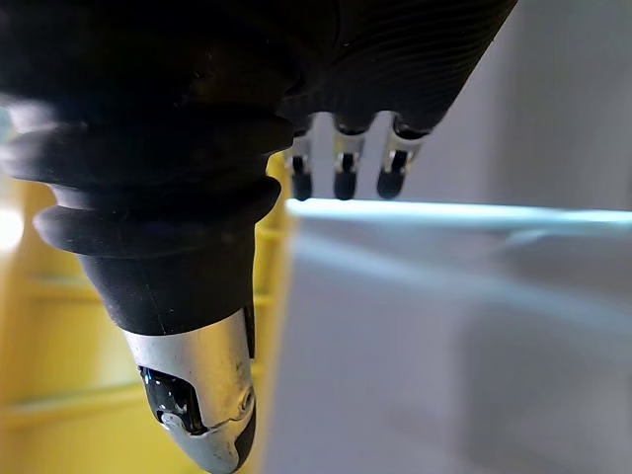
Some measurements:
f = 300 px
Q1. What is the depth value of pixel (225,426), in cm?
A1. 8.9cm

Q2. For pixel (131,276) and pixel (368,107), which is farther from the camera?
A2. Pixel (368,107)

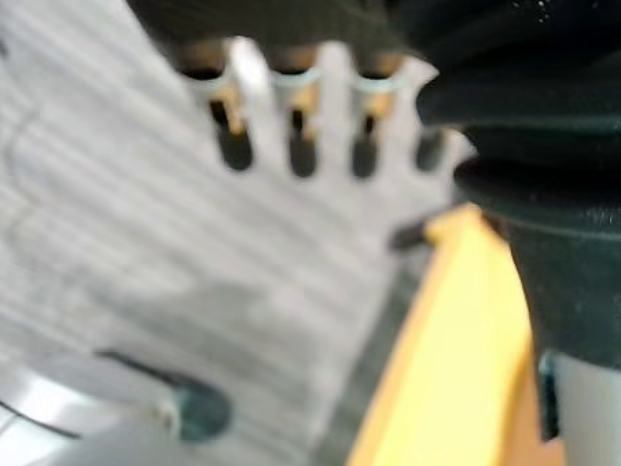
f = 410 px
Q3. What is the depth value of pixel (447,344), in cm?
A3. 46.1cm

Q4. For pixel (341,237) and pixel (291,29), which is farther from the camera?
A4. Pixel (341,237)

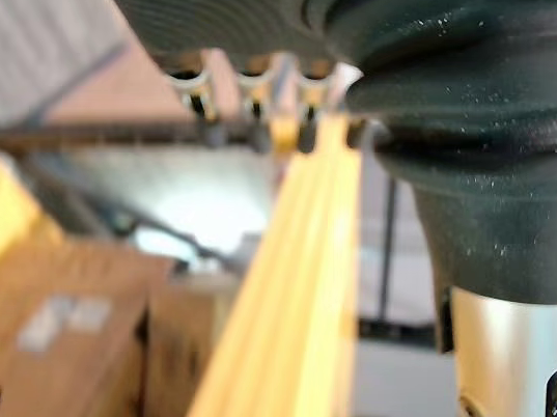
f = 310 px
Q5. What is the depth value of pixel (514,373), in cm?
A5. 6.8cm

Q6. For pixel (240,119) and pixel (251,42), which is farther from the camera?
A6. Pixel (240,119)

